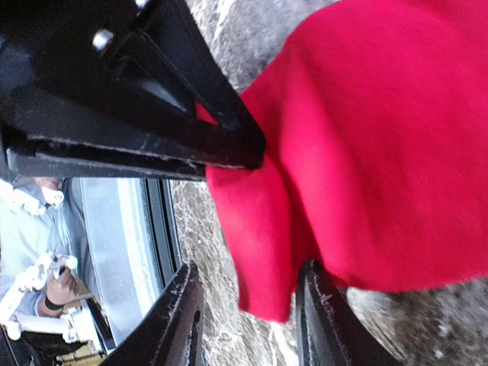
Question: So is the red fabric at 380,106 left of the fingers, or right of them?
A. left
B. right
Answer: B.

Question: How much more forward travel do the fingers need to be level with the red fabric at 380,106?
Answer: 1.3 cm

